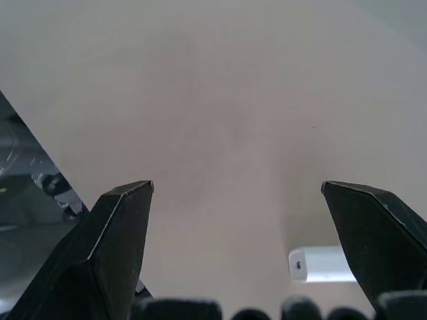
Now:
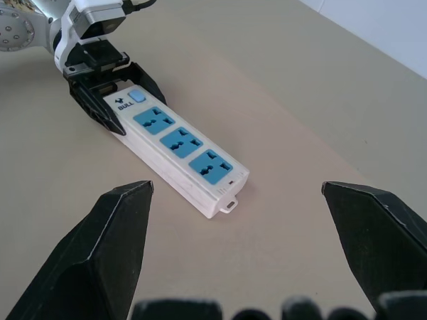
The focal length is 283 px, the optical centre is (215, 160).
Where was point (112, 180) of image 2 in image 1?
[128, 25]
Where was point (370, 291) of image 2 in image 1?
on the gripper
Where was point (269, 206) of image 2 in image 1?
[279, 36]
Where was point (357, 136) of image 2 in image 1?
out of view
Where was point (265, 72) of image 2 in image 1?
out of view
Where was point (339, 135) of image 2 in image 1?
out of view
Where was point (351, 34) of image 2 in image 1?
out of view
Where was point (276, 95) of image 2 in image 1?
out of view
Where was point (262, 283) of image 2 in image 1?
[274, 94]
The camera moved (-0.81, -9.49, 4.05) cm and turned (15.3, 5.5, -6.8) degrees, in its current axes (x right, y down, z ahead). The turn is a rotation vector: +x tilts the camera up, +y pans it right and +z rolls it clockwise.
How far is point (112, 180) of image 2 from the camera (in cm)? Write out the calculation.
In image 1: (128, 25)
Lens distortion: small
Without the rotation = (128, 25) rotated by (-15.3, -5.5, 6.8) degrees = (118, 96)
Disparity in y = 96 - 180 = -84 px
Pixels from centre = 96 - 160 = -64 px
Depth = (focal length * move down - pixels from centre * move ahead) / disparity = (283 * (-9.49) - (-64) * 4.05) / (-84) = (-2685.67 - (-259.2)) / (-84) = -2426.47 / (-84) = 28.9 cm
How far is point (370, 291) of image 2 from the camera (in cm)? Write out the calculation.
In image 1: it moves with the camera, so can't triangulate
Depth ≈ 7.6 cm
